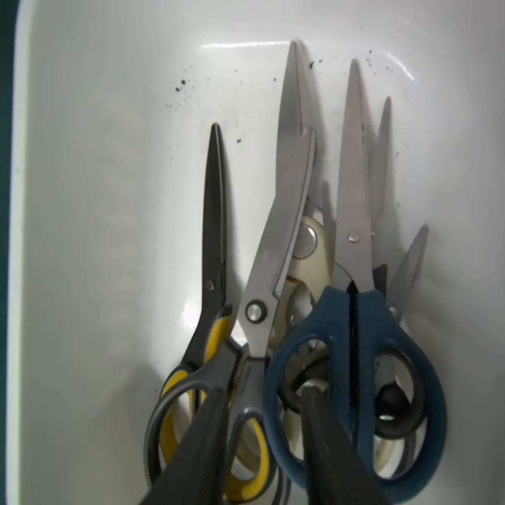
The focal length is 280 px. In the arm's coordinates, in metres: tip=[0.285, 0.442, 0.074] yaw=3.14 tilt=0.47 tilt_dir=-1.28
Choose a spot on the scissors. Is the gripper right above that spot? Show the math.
Scissors: at (281, 209)
Going straight down, the gripper lands at: (259, 377)
Error right in the picture ≈ 0.008 m
Error up in the picture ≈ 0.068 m
Picture right, in the arm's axes = (cos(yaw), sin(yaw)) = (cos(3.14), sin(3.14)) = (-1.000, 0.002)
Picture up, in the arm's axes = (-sin(yaw), cos(yaw)) = (-0.002, -1.000)
Move = error right × picture right + error up × picture up = 0.008 × (-1.000, 0.002) + 0.068 × (-0.002, -1.000) = (-0.008, -0.068) m
New position = tip + move = (0.285, 0.442) + (-0.008, -0.068) = (0.277, 0.374) m
Distance to move = √((-0.008)² + (-0.068)²) = 0.068 m
Lined up (within 0.02 m)? 0.068 ≥ 0.02, so no
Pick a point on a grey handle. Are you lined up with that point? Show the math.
Grey handle: at (248, 411)
Going straight down, the gripper lands at: (259, 377)
Error right in the picture ≈ -0.005 m
Error up in the picture ≈ -0.013 m
Picture right, in the arm's axes = (cos(yaw), sin(yaw)) = (cos(3.14), sin(3.14)) = (-1.000, 0.002)
Picture up, in the arm's axes = (-sin(yaw), cos(yaw)) = (-0.002, -1.000)
Move = error right × picture right + error up × picture up = -0.005 × (-1.000, 0.002) + (-0.013) × (-0.002, -1.000) = (0.005, 0.013) m
New position = tip + move = (0.285, 0.442) + (0.005, 0.013) = (0.290, 0.455) m
Distance to move = √(0.005² + 0.013²) = 0.014 m
Lined up (within 0.02 m)? 0.014 < 0.02, so yes
